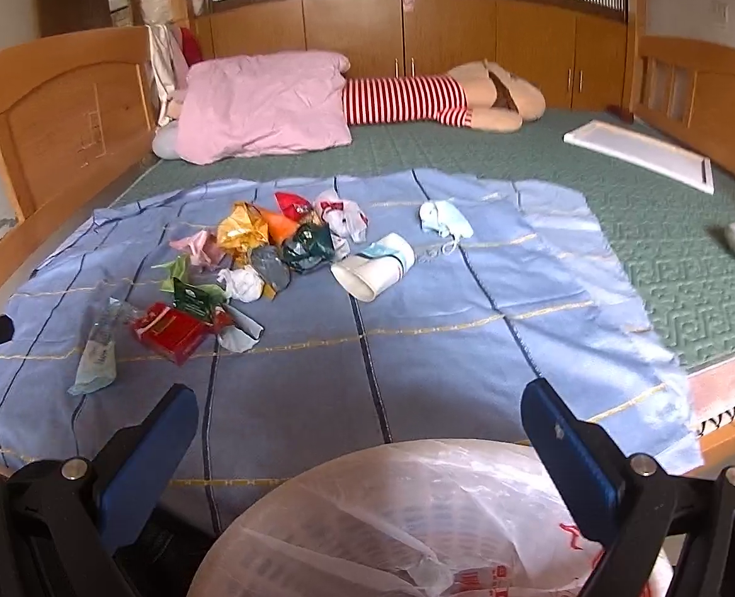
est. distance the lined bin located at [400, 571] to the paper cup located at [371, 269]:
335 mm
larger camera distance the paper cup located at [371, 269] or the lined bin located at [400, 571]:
the paper cup
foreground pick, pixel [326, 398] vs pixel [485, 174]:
pixel [326, 398]
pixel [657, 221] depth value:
602 mm
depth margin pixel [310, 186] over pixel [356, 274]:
299 mm
